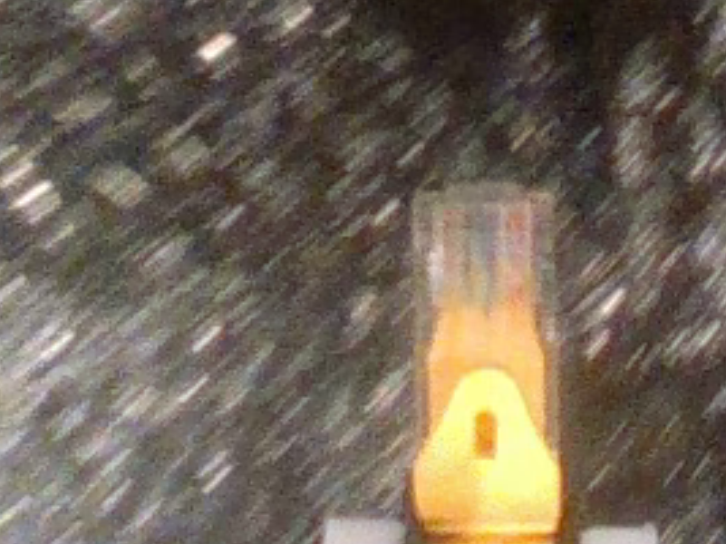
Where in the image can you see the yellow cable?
(490, 466)

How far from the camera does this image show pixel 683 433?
21.0 cm

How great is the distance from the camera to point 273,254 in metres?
0.191

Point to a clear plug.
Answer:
(485, 254)

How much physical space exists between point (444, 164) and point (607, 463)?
1.92 inches

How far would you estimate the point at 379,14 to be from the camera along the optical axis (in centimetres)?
17.8

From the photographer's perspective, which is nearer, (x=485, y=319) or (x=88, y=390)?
(x=485, y=319)

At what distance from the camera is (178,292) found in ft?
0.630

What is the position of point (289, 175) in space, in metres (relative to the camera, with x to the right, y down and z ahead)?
(-0.008, -0.011, 0.186)

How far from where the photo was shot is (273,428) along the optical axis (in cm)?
20.2

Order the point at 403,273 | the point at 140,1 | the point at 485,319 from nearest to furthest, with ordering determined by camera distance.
1. the point at 485,319
2. the point at 140,1
3. the point at 403,273

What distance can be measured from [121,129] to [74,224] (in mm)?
13

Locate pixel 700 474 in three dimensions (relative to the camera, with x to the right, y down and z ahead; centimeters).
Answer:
(4.4, 2.6, 21.4)

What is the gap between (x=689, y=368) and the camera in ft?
0.673

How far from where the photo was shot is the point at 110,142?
18.2cm

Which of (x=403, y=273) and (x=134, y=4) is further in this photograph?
(x=403, y=273)

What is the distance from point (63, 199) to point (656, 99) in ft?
0.219

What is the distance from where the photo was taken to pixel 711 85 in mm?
186

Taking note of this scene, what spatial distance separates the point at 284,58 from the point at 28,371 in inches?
1.88
